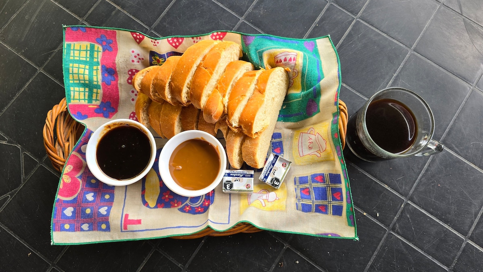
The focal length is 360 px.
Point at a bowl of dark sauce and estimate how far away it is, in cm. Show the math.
Pixel: (120, 152)
Opposite edges: (89, 167), (153, 137)
Span in pixels = sqrt((153 - 89)^2 + (167 - 137)^2) = 71 px
Physical span: about 8.9 cm
Distance from the camera = focal length * physical span / span in pixels = 360 * 8.9 / 71 = 45.1 cm
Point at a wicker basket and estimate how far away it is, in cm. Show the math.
Pixel: (72, 132)
Opposite edges: (45, 139), (342, 146)
Span in pixels = sqrt((342 - 45)^2 + (146 - 139)^2) = 297 px
Physical span: about 37.9 cm
Distance from the camera = focal length * physical span / span in pixels = 360 * 37.9 / 297 = 45.9 cm
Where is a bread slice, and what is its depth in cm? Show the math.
Pixel: (264, 101)
Opposite edges: (246, 134), (282, 68)
Span in pixels = sqrt((282 - 246)^2 + (134 - 68)^2) = 75 px
Physical span: about 9.1 cm
Distance from the camera = focal length * physical span / span in pixels = 360 * 9.1 / 75 = 43.7 cm
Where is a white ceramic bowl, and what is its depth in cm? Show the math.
Pixel: (94, 149)
Opposite edges: (87, 166), (151, 134)
Span in pixels = sqrt((151 - 87)^2 + (166 - 134)^2) = 72 px
Physical span: about 8.7 cm
Distance from the camera = focal length * physical span / span in pixels = 360 * 8.7 / 72 = 43.5 cm
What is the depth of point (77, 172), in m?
0.452
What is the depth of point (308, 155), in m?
0.457
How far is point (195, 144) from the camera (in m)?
0.461
